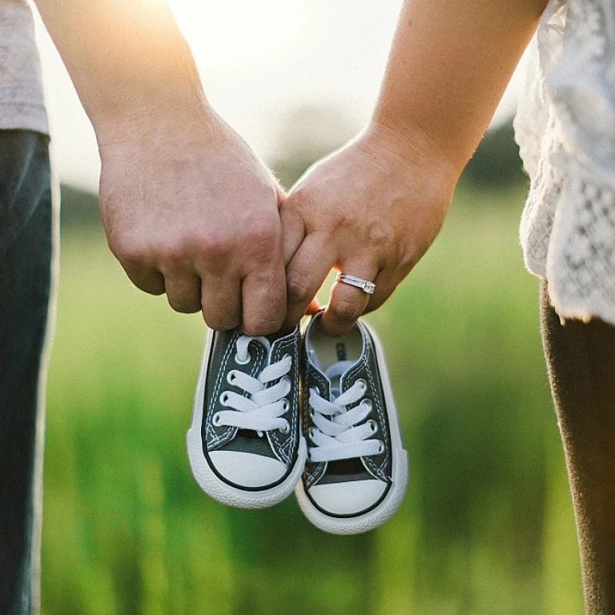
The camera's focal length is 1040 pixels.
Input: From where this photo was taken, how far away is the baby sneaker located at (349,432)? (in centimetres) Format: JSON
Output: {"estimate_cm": 56.2}
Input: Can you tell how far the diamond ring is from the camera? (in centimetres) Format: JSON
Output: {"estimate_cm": 52.9}
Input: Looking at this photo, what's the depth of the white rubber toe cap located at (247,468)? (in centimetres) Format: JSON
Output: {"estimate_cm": 52.6}
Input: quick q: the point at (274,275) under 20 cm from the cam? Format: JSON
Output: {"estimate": false}
